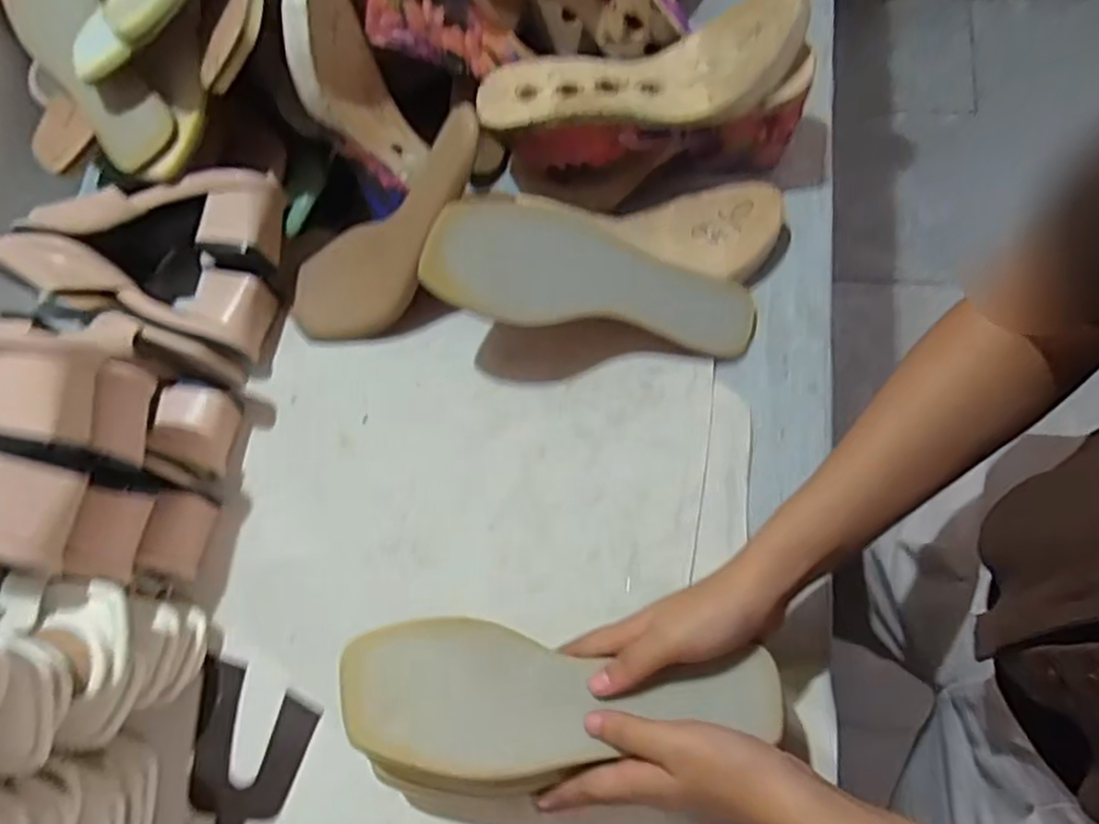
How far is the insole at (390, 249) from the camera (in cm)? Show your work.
Edge pixels: (480, 133), (295, 325)
Actual span: about 20.6 cm
Apparent span = sqrt((480 - 295)^2 + (325 - 133)^2) = 267 px
Focal length: about 730 px
Depth = focal length * actual span / apparent span = 730 * 20.6 / 267 = 56.3 cm
